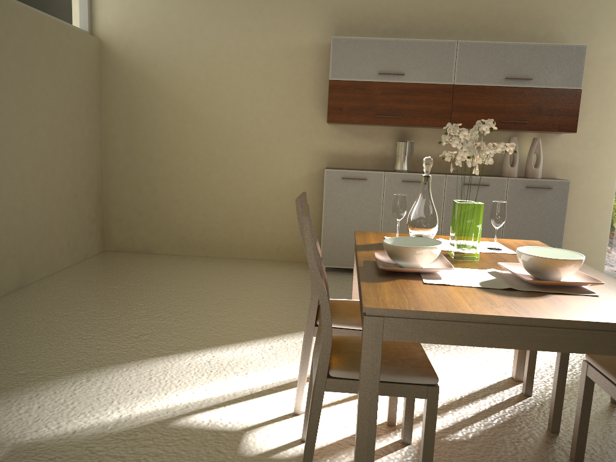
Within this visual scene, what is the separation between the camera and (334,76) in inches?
197

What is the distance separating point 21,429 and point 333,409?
4.52ft

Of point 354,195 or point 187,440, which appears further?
point 354,195

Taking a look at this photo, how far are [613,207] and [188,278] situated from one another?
4.31 meters

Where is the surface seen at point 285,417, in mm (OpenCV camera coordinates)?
(-105, 865, 2472)

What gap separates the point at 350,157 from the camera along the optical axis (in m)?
5.45

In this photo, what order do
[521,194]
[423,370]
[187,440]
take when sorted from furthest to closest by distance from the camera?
[521,194]
[187,440]
[423,370]

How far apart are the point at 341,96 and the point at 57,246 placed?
9.65 ft

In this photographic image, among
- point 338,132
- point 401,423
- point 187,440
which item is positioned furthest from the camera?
point 338,132

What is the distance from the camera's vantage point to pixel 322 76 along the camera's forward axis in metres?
5.34

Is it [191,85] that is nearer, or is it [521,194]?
[521,194]

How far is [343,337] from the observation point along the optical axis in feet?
7.24

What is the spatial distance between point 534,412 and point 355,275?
44.0 inches

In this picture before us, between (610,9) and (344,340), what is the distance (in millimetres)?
4727

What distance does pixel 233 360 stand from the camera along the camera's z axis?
3093 mm

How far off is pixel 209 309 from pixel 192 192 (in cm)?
198

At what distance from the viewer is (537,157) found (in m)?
5.16

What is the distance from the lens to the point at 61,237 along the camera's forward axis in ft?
16.0

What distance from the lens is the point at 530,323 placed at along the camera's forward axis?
1.56 meters

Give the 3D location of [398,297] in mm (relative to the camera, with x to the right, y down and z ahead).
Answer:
(287, 211, 1693)

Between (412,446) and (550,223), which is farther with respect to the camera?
(550,223)

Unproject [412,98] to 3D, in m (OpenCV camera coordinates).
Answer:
(0.98, -1.23, 4.99)

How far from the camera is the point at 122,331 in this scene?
11.3ft
